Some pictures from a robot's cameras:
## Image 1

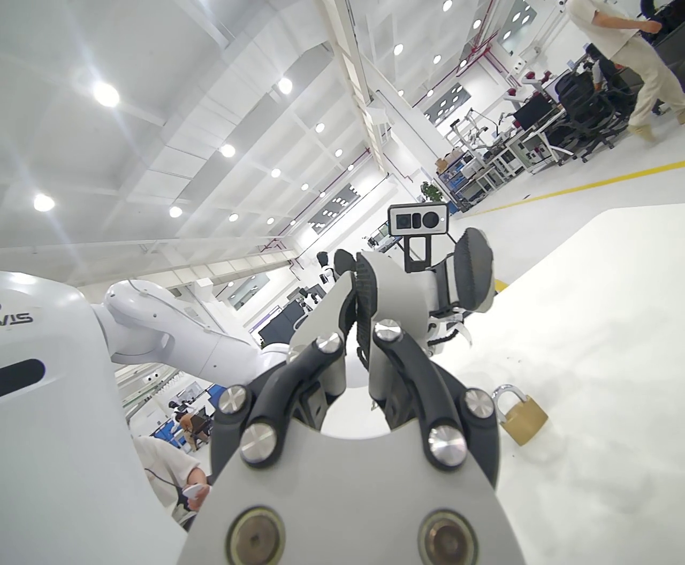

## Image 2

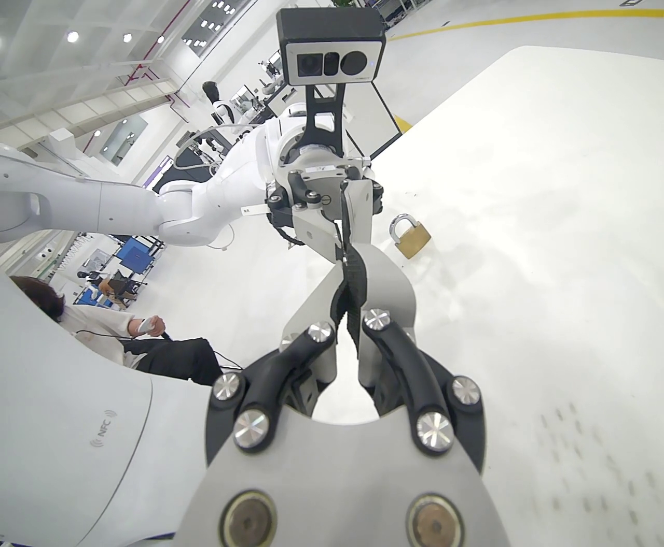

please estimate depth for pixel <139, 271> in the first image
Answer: ~437 centimetres.
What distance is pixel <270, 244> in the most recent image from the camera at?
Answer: ~277 centimetres.
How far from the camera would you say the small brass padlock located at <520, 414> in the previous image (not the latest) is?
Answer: ~27 centimetres.
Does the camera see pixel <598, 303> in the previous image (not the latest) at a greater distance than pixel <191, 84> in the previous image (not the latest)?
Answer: No.
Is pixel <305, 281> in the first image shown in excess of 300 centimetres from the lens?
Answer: Yes.
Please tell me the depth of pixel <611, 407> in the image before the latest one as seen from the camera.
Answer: ~22 centimetres.
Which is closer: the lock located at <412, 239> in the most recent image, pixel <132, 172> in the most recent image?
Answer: The lock located at <412, 239> in the most recent image.
